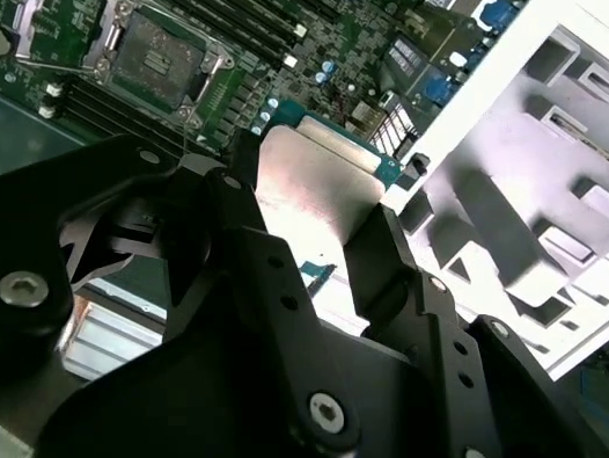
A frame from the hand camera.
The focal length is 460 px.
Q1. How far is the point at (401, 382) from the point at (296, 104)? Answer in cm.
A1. roughly 8.6 cm

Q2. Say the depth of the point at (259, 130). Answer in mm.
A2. Its depth is about 360 mm.

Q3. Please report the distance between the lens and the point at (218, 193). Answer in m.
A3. Maybe 0.105 m.

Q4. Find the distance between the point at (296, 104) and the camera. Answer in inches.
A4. Roughly 5.5 in.

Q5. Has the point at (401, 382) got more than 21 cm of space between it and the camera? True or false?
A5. false

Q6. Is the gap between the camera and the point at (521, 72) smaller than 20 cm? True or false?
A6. false

